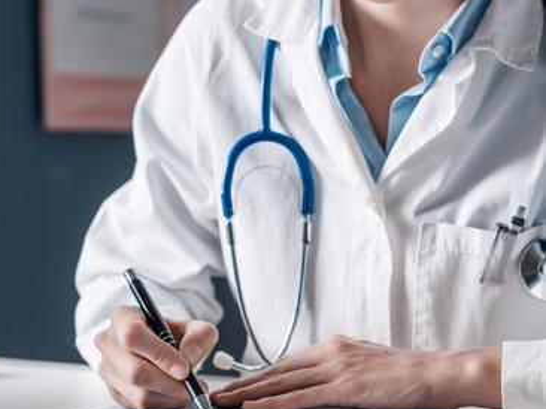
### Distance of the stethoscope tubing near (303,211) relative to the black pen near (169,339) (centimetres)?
29.1 cm

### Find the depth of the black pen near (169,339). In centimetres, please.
126.6 cm

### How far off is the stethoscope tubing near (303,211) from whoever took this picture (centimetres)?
151.5 cm

